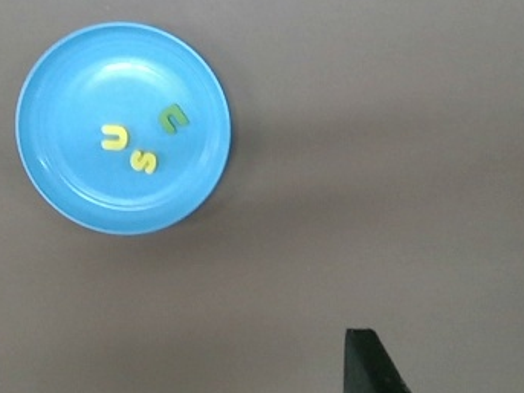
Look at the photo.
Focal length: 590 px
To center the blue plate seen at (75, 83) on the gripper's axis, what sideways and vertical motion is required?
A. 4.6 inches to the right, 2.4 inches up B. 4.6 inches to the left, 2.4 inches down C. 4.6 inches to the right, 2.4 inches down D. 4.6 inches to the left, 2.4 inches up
D
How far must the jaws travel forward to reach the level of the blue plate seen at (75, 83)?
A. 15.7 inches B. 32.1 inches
A
